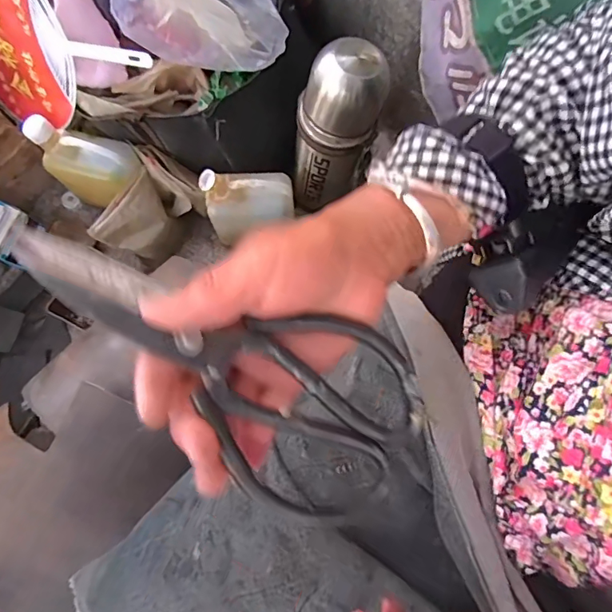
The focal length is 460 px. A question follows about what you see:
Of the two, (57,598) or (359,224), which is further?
(57,598)

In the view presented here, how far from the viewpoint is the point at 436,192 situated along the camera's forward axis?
0.230m

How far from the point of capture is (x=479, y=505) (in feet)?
0.921

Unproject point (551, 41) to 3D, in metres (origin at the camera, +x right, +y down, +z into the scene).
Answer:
(0.132, -0.142, 0.249)

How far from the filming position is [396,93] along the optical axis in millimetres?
703

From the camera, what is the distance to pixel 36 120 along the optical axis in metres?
0.533

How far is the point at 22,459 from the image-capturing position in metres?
0.447

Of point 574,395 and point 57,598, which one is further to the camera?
point 57,598

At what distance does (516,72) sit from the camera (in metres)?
0.244

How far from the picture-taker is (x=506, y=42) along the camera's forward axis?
0.439 m

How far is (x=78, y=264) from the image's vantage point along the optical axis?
0.199 m

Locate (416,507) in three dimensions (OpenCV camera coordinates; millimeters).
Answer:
(68, 124, 290)

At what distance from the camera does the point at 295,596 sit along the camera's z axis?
27.8 cm

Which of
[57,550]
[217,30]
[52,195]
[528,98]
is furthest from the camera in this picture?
[52,195]

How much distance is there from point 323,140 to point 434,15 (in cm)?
16.9

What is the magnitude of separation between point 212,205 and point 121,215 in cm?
12.3

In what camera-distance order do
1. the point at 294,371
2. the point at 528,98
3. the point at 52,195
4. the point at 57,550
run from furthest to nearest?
the point at 52,195 → the point at 57,550 → the point at 528,98 → the point at 294,371

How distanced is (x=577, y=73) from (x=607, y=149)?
0.053 meters

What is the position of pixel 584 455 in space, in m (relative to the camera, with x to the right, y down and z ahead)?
(0.141, 0.075, 0.240)

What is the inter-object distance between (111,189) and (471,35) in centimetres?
46.0

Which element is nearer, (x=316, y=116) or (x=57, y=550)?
(x=57, y=550)

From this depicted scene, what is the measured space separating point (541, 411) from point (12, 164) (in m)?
0.695

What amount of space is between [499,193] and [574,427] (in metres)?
0.126
